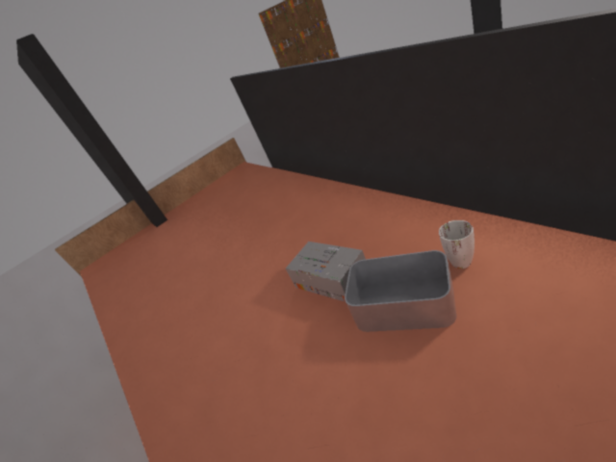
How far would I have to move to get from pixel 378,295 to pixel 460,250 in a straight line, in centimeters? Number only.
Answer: 20.0
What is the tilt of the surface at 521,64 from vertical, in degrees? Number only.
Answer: 0
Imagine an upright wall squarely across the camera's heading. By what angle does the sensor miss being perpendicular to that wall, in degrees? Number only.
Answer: 58
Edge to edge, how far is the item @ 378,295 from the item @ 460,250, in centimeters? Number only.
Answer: 2.4
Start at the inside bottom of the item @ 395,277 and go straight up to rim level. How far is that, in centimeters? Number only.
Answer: 7.9
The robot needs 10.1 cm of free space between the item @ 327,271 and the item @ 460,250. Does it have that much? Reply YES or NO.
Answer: YES.
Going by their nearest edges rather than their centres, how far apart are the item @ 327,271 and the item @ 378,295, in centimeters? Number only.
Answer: 0.9
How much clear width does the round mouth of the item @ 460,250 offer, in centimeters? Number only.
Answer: 6.3
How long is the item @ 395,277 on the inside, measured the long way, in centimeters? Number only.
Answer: 19.9
